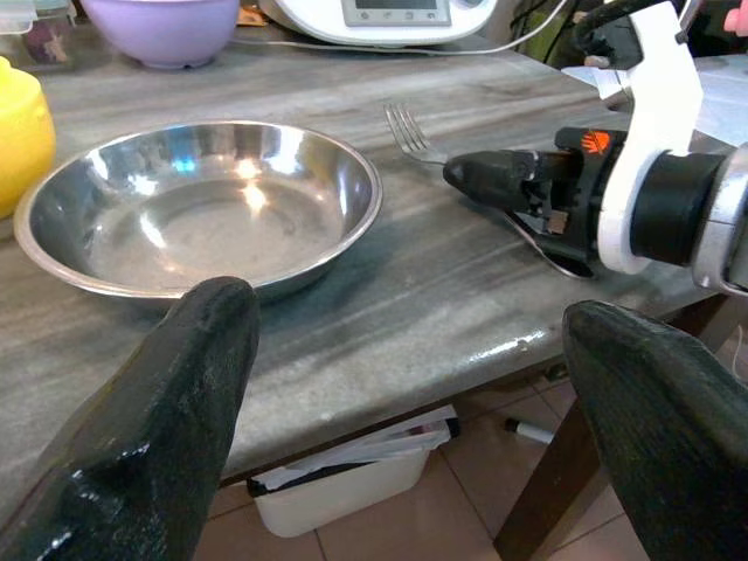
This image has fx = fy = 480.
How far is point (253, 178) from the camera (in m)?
0.28
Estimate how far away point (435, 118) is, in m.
0.40
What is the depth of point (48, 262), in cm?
18.4
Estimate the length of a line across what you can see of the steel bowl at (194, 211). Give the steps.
True size ≈ 16.0 cm
Edges: (18, 210), (378, 213)
Size in the image = sqrt((378 - 18)^2 + (213 - 210)^2) = 360 px
